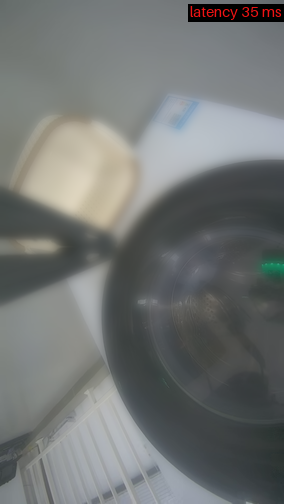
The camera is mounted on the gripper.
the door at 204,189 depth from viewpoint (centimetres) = 33
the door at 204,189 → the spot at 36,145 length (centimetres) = 27
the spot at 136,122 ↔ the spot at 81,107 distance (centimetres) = 15
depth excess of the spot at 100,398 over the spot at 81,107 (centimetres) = 93
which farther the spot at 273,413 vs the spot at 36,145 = spot at 36,145
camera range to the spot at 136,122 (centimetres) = 49
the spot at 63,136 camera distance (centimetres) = 43
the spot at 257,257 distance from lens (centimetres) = 31
